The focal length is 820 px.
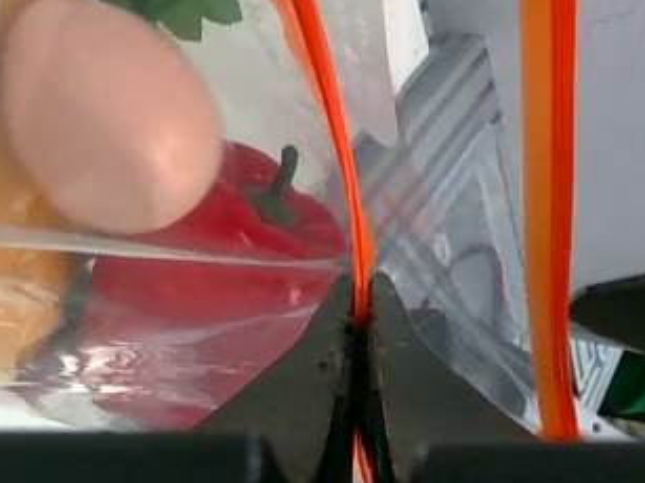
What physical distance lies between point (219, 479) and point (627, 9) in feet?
1.904

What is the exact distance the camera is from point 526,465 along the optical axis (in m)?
0.034

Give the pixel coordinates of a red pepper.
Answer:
[215, 274]

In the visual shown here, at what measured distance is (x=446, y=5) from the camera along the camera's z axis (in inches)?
24.59

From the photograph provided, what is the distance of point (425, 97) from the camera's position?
0.590m

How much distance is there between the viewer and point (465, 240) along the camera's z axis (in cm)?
66.1

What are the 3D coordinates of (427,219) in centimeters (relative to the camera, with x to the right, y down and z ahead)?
(7.6, -1.9, 60.4)

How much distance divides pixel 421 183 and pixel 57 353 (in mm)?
377

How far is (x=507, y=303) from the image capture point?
743 millimetres

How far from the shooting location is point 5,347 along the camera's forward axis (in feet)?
0.832

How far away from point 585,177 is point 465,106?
12.8cm

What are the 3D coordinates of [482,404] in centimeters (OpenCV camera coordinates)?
(1.7, 1.7, 8.7)

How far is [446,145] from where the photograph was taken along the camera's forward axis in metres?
0.614

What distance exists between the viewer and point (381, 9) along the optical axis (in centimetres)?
51.8
